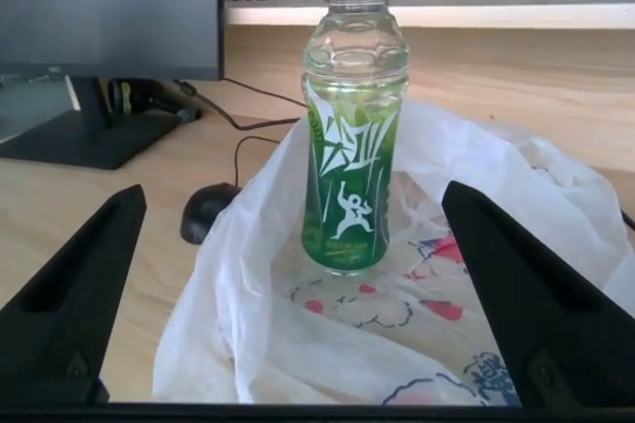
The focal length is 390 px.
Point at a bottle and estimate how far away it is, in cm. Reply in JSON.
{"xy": [355, 80], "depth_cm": 22.6}
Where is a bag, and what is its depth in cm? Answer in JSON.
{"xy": [282, 336], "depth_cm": 26.2}
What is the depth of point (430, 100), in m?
0.515
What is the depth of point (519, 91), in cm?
46.2
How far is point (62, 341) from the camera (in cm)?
7.2
